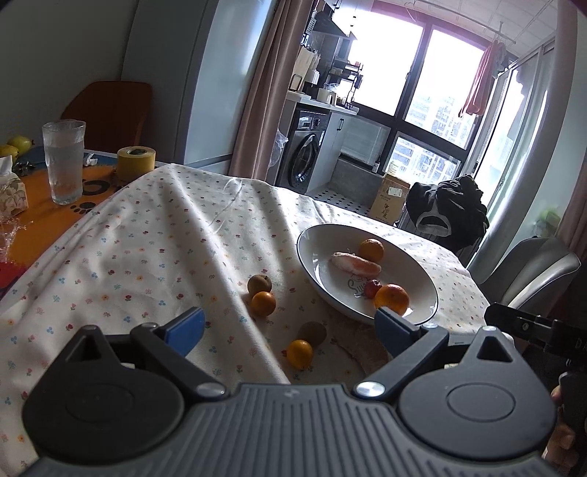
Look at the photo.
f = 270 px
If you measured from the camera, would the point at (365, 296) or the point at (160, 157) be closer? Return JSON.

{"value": "point at (365, 296)"}

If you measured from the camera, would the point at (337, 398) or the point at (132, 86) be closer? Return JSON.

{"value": "point at (337, 398)"}

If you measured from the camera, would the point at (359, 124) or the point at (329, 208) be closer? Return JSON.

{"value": "point at (329, 208)"}

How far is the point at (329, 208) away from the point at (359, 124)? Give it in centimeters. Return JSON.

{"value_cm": 248.7}

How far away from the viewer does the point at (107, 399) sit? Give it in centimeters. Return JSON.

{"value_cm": 4.7}

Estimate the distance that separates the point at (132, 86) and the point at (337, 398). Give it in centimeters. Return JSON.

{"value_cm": 121.8}

